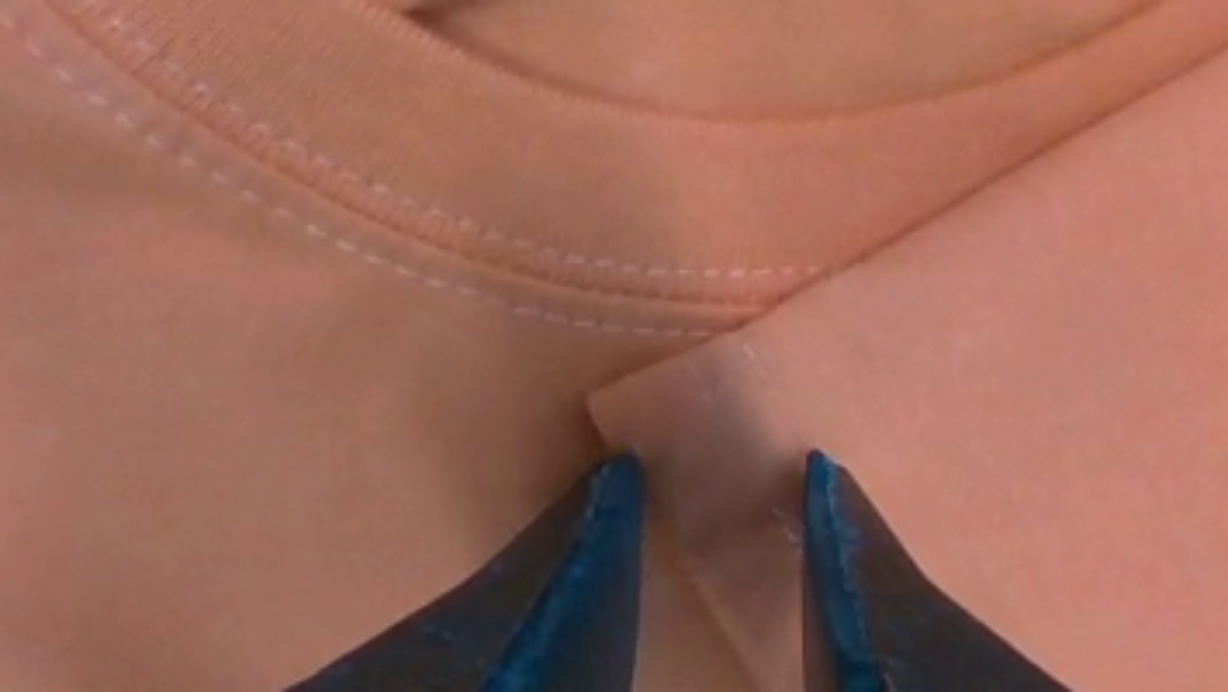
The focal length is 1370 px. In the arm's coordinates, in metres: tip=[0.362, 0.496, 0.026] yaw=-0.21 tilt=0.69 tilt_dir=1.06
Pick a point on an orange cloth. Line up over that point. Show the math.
Orange cloth: pixel (278, 64)
Going straight down, the gripper lands at: (714, 491)
Gap right in the image ~ -0.042 m
Gap up in the image ~ 0.047 m
Image right, in the arm's axes = (cos(yaw), sin(yaw)) = (cos(-0.21), sin(-0.21)) = (0.978, -0.208)
Image up, in the arm's axes = (-sin(yaw), cos(yaw)) = (0.208, 0.978)
Move = gap right * image right + gap up * image up = -0.042 * (0.978, -0.208) + 0.047 * (0.208, 0.978) = (-0.031, 0.055) m
Goal = tip + move = (0.362, 0.496) + (-0.031, 0.055) = (0.331, 0.551) m
Distance to move = sqrt((-0.031)**2 + 0.055**2) = 0.063 m
Lined up already (within 0.02 m)? 0.063 >= 0.02, so no
